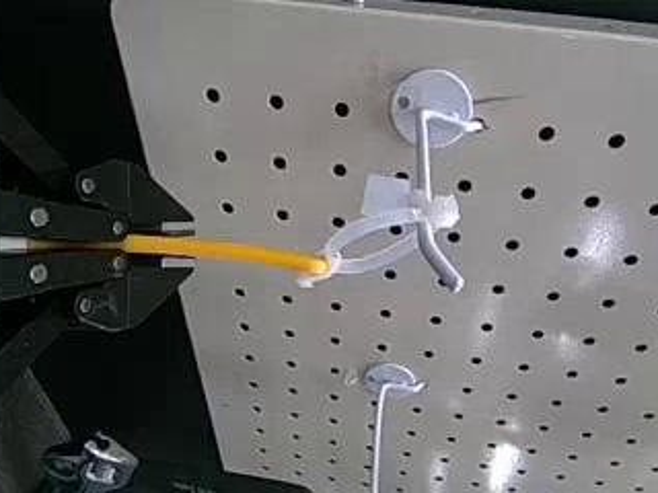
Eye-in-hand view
Not the pixel distance, the real one: how far is the point at 393,79 from the hook at 424,163? No need to be exact.
6 centimeters
Not the pixel distance, the real one: how far is the point at 179,74 from the point at 97,38? No need to be exact.
6 centimeters
Not the pixel distance, the real one: how far is the point at 568,144 from the point at 260,335? No need to be exact.
21 centimeters
